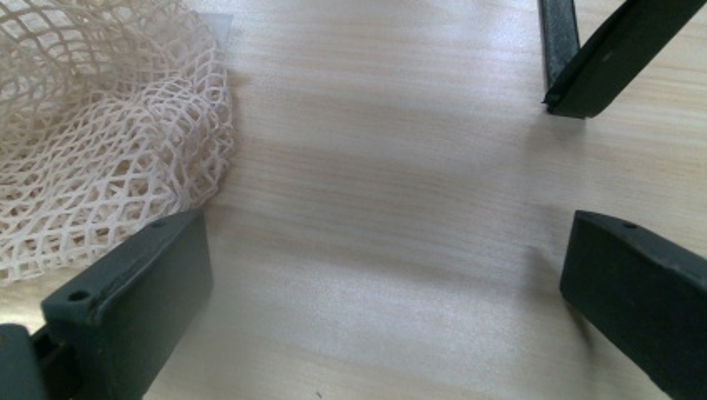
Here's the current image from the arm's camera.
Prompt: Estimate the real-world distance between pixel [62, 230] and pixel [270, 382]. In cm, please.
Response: 6.2

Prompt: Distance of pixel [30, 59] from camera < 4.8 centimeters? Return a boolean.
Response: false

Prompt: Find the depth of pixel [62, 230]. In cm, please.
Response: 8.7

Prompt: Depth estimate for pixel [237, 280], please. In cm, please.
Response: 9.8

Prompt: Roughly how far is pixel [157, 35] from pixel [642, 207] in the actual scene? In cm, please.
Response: 16.6

